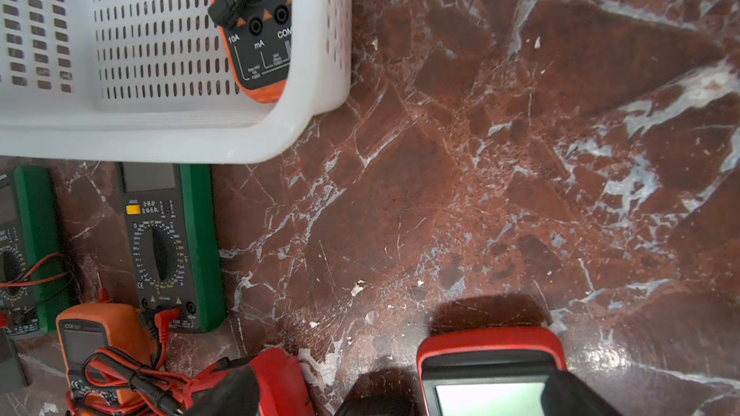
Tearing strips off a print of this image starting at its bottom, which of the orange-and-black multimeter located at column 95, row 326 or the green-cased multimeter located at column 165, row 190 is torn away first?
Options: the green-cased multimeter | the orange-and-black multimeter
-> the orange-and-black multimeter
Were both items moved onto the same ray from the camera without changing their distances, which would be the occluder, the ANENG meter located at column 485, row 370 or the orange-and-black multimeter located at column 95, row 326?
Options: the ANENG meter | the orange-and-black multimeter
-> the ANENG meter
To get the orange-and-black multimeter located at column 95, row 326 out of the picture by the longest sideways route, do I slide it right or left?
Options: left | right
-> right
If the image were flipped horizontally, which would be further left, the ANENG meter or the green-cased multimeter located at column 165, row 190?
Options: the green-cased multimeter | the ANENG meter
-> the ANENG meter
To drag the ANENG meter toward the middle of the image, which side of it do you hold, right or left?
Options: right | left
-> left
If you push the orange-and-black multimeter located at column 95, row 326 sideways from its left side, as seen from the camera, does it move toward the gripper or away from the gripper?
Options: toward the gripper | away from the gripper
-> toward the gripper
